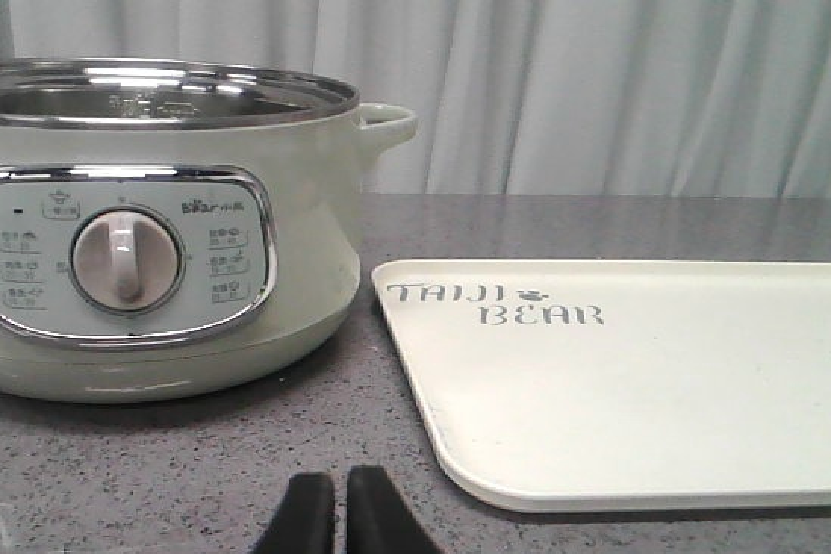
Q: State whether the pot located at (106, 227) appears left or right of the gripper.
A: left
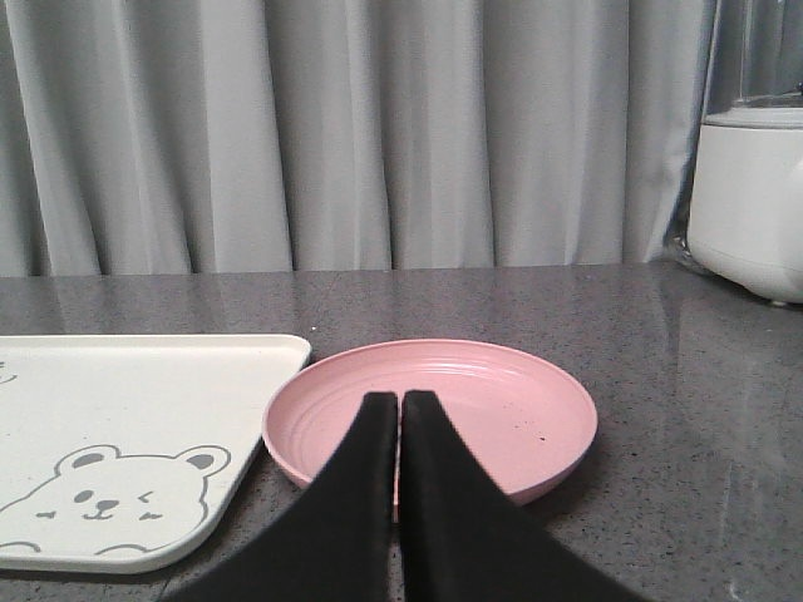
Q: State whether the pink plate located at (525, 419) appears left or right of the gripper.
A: right
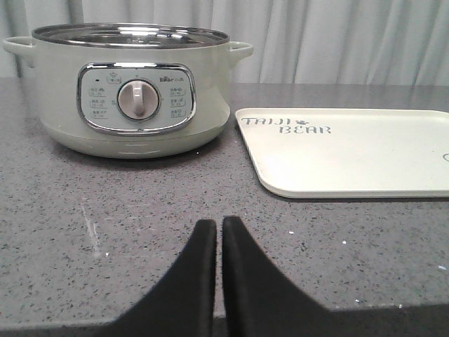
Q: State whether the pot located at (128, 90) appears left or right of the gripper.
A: left
